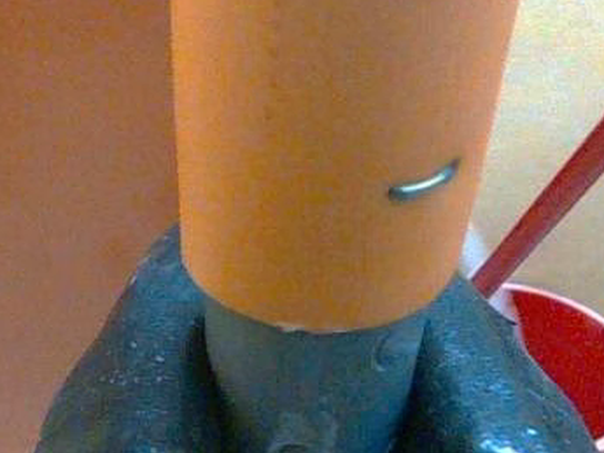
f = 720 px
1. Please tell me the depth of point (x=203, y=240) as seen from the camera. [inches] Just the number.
2.3
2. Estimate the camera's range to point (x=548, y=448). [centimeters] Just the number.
6.2
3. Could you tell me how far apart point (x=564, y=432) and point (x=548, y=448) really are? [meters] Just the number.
0.003
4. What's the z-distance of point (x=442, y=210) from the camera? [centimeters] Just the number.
5.8
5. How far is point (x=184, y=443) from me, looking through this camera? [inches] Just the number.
2.4
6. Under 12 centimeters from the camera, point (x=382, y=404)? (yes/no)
Yes
